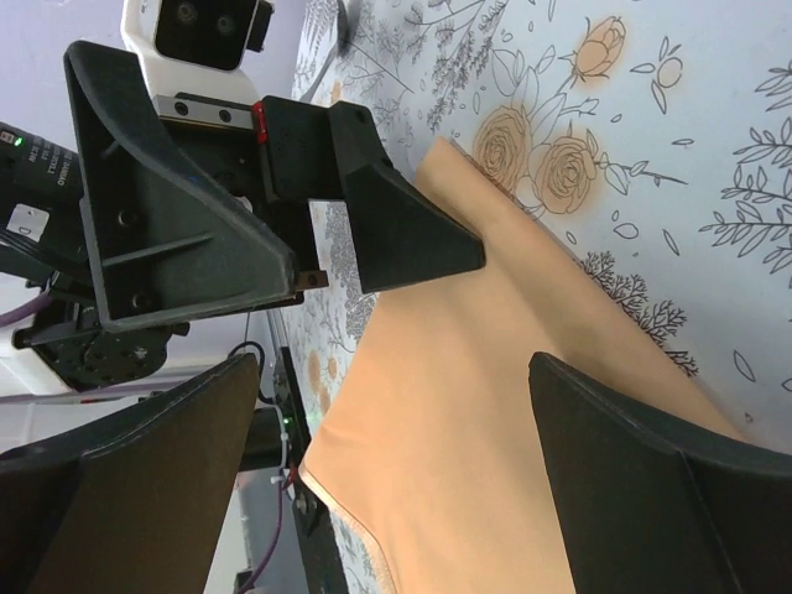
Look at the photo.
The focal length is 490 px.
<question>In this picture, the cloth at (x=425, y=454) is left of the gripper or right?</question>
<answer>Pretty sure it's right.</answer>
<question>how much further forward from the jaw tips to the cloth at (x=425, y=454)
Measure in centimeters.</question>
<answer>Looks like 2.1 centimetres.</answer>
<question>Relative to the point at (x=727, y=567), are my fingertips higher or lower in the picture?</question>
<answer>In the picture, the fingertips appear higher than the point at (x=727, y=567).</answer>
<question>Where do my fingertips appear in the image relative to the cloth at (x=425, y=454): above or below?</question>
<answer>The fingertips appear above the cloth at (x=425, y=454) in the image.</answer>
